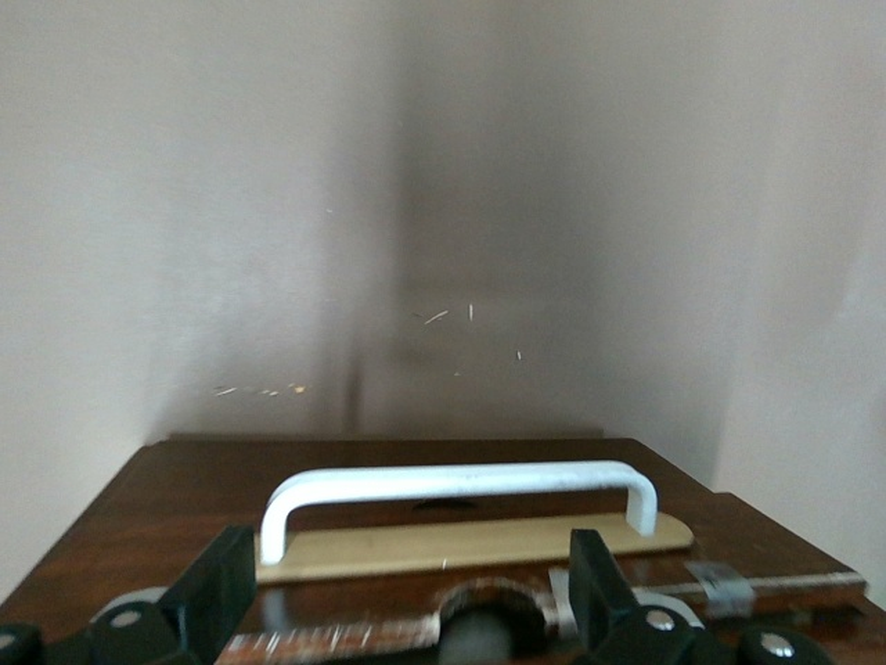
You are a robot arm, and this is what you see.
**Question:** left or right for the white U-shaped handle near (377, 484)
**Answer:** left

**Question:** What is the distance between the camera and the white U-shaped handle near (377, 484)? I need it in cm. Number only.
**Answer:** 20.5

**Question:** How much up-down offset separates the white U-shaped handle near (377, 484) from the TCP's approach line in the tool frame? I need it in cm. Number only. Positive means up.
**Answer:** 0.3

